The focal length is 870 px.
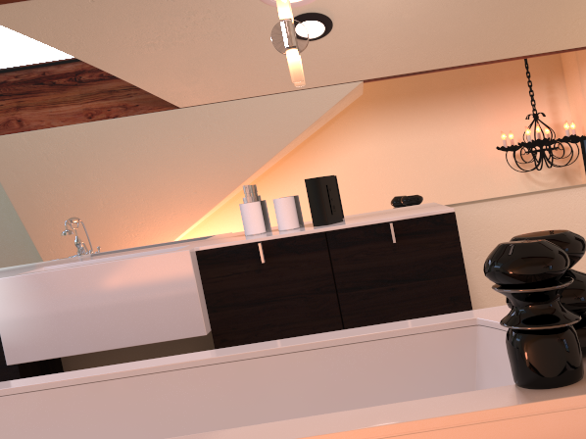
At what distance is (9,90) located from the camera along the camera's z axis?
3146 mm

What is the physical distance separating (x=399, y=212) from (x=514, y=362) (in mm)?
1830

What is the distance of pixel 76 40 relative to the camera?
313 cm

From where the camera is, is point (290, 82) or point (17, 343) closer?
point (17, 343)

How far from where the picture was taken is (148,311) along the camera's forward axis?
2696 millimetres

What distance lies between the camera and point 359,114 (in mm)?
3057

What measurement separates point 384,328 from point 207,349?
1405mm

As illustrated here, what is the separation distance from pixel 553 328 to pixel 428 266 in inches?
60.2

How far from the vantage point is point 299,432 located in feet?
3.88

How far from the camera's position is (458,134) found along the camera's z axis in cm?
303

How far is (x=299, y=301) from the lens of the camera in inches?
108

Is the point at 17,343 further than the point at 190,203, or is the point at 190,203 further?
the point at 190,203

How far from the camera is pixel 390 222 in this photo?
2.70 meters

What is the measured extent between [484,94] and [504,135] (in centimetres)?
16

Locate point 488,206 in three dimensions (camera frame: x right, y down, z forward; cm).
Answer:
(70, -5, 305)

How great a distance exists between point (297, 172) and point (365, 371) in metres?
1.34

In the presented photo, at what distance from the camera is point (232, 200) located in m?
3.10

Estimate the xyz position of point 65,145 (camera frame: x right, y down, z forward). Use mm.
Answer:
(-796, -260, 3138)

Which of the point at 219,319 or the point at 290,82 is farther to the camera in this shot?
the point at 290,82

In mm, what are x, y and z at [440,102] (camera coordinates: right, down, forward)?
(520, -413, 3032)

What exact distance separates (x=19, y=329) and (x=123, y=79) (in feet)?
3.09
